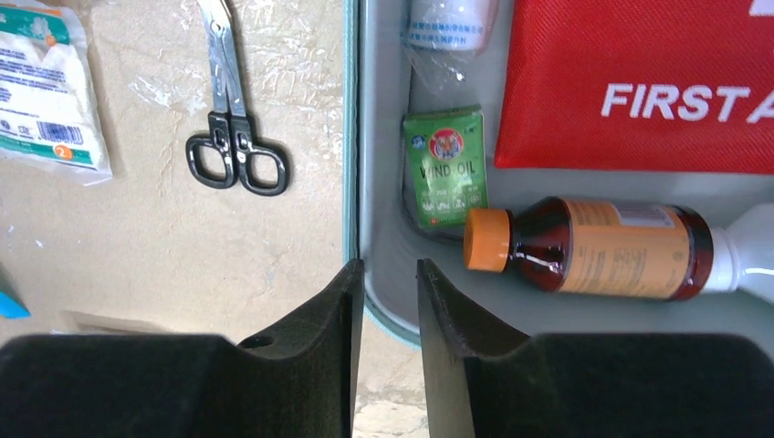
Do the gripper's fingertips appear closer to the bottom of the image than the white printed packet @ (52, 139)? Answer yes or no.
yes

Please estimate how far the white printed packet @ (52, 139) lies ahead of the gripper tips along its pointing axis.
around 4.0 inches

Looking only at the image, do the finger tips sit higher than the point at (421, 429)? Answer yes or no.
yes

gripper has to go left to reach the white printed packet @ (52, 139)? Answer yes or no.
yes

